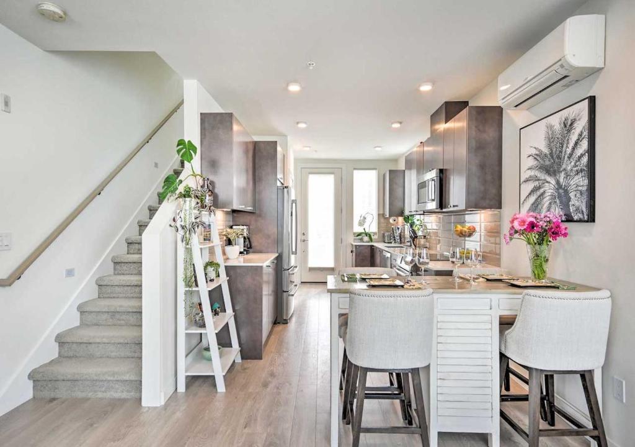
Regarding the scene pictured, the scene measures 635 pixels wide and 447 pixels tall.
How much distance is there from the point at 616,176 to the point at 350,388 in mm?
1916

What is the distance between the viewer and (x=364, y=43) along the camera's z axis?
8.63 feet

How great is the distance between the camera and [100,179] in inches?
140

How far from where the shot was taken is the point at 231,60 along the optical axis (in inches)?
116

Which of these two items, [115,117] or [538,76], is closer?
[538,76]

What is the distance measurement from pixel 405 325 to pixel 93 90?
11.6ft

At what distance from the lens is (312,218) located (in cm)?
751

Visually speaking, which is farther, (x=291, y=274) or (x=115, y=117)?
(x=291, y=274)

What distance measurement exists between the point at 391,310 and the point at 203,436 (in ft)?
4.63

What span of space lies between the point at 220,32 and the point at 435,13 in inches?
56.7

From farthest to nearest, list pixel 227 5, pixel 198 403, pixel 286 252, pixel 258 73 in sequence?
pixel 286 252 > pixel 258 73 > pixel 198 403 > pixel 227 5

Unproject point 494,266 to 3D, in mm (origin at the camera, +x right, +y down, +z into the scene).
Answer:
(1643, 394, 3314)

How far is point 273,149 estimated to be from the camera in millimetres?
4441

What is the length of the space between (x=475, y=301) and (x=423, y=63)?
1994mm

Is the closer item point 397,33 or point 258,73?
point 397,33

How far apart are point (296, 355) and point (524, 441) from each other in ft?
6.57

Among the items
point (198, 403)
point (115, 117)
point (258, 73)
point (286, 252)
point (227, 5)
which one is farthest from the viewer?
point (286, 252)

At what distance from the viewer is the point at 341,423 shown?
2324 mm

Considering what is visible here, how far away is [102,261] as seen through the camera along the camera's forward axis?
353cm

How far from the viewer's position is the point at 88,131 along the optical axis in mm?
3373

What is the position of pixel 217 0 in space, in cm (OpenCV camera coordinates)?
(-59, -132, 212)

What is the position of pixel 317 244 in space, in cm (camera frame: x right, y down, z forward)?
(-1, 44, 751)

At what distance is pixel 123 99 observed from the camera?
3.92 metres
